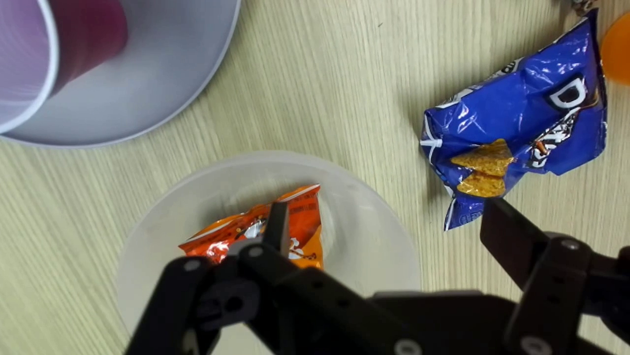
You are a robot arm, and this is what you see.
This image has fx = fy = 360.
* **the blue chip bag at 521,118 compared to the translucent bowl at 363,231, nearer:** blue chip bag
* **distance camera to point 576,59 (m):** 0.25
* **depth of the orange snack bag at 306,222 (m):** 0.28
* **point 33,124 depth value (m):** 0.26
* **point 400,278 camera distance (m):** 0.26
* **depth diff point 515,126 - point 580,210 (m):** -0.08
